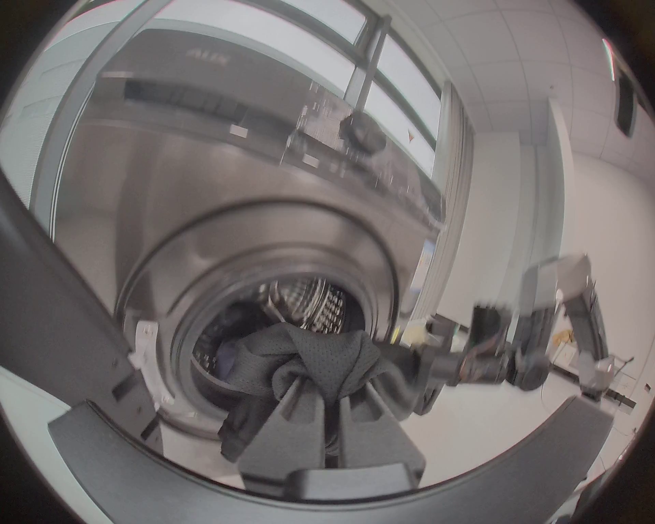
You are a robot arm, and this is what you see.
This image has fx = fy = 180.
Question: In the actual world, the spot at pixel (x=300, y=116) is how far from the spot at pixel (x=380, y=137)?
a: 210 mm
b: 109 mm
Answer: b

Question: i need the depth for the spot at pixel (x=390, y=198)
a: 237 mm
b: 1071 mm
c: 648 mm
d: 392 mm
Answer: a

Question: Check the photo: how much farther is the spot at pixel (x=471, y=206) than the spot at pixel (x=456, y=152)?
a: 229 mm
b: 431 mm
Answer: b

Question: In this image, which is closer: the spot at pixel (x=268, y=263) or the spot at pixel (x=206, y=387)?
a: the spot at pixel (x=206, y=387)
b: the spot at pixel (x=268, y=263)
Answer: b

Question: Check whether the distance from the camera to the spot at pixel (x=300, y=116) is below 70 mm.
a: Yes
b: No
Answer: b

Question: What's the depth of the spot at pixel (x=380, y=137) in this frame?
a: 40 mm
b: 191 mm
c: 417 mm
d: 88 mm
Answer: b

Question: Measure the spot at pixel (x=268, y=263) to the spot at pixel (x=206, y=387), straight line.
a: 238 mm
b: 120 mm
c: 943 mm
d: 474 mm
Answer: a

